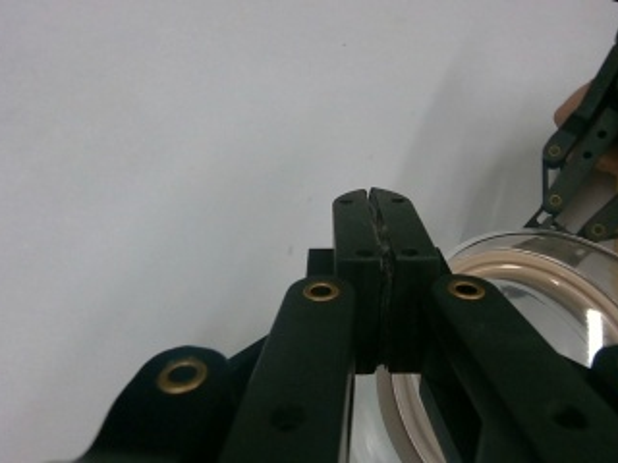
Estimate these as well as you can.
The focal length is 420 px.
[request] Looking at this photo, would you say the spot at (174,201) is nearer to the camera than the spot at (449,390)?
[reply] No.
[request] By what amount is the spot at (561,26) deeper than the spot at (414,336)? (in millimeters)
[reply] Around 298 mm.
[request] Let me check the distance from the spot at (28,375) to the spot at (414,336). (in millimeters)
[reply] Around 180 mm.
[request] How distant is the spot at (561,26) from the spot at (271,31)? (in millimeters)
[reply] Around 278 mm.
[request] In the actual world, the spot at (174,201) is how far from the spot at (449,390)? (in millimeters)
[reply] Around 200 mm.
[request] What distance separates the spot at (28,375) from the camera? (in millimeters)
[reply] Around 187 mm.
